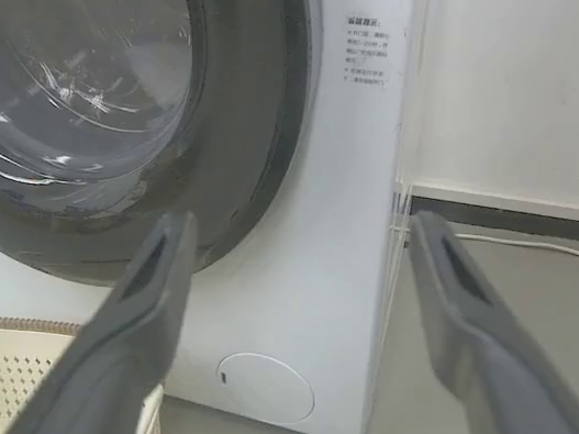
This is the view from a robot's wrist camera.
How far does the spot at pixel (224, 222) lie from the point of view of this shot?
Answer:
43.4 cm.
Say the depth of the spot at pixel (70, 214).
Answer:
49.8 cm.
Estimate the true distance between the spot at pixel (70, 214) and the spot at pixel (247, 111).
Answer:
22.5 cm.
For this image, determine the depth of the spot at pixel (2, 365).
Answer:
62.7 cm.
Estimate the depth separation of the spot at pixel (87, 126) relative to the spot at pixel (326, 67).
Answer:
15.4 cm.
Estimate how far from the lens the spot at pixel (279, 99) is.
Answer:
35.7 cm.
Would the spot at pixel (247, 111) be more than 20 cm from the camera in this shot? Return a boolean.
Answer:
True
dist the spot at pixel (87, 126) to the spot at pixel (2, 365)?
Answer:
30.7 cm.
